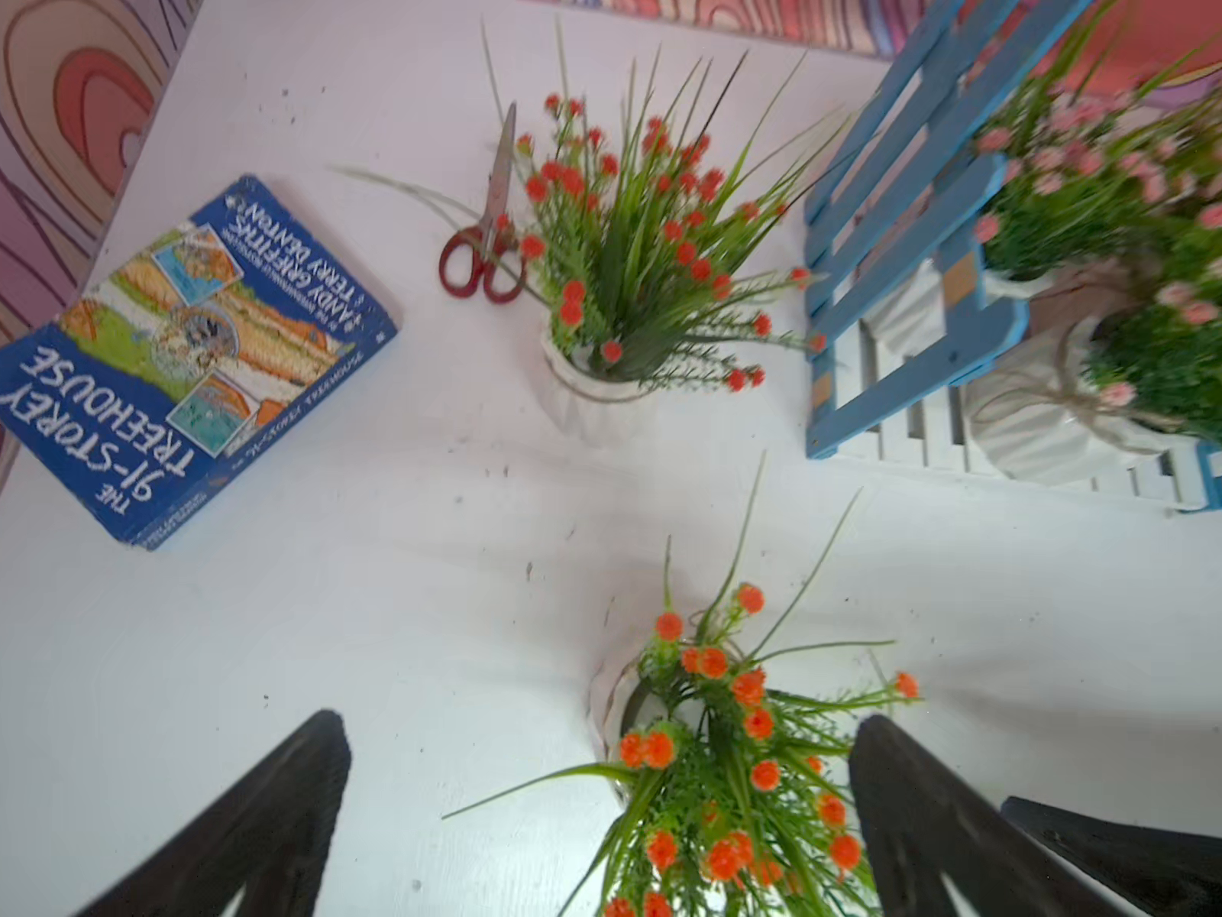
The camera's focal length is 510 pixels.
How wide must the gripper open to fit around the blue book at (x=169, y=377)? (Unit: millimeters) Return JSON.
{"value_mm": 136}

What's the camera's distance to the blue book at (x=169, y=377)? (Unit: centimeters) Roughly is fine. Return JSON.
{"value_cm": 31}

